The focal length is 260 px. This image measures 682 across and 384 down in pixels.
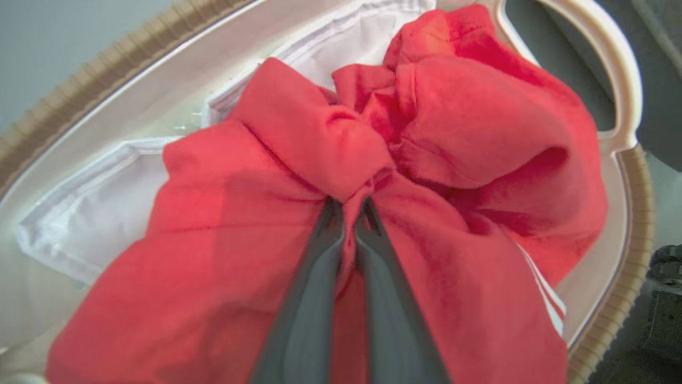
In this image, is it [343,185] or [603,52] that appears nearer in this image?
[343,185]

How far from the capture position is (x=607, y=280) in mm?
133

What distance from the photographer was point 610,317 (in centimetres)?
12.2

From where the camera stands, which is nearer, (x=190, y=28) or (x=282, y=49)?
(x=190, y=28)

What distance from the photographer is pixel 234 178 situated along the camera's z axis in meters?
0.098

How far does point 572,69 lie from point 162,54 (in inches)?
7.96

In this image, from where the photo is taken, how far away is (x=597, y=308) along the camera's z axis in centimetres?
12.8

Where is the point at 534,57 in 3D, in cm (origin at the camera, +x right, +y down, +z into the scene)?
(10.9, -7.2, 14.4)

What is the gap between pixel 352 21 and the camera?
162 millimetres

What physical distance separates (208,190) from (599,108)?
199 mm

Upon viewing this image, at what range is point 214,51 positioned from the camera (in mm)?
121

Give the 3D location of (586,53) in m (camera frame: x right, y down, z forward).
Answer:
(0.126, -0.067, 0.127)

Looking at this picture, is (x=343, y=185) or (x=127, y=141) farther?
(x=127, y=141)

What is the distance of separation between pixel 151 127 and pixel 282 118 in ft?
0.239

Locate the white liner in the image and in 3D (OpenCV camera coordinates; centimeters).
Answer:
[106,208], at (-11.3, 1.2, 12.0)

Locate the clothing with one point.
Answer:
[468, 128]

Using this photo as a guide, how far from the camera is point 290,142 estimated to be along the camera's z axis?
0.327 ft

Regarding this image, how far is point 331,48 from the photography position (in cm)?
16.8

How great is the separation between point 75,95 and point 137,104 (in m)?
0.022
